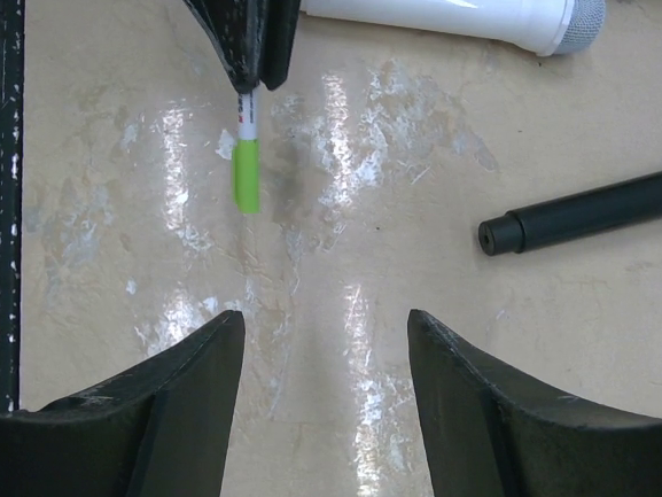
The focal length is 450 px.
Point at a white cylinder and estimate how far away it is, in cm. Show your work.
Location: (528, 17)
Edges: (348, 20), (569, 20)
Size in pixels = 569 - 348 = 221 px
Physical size: about 15.5 cm
Depth = focal length * physical size / size in pixels = 450 * 15.5 / 221 = 31.6 cm
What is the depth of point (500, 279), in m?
0.321
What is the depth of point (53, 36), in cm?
32.2
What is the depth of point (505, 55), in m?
0.350
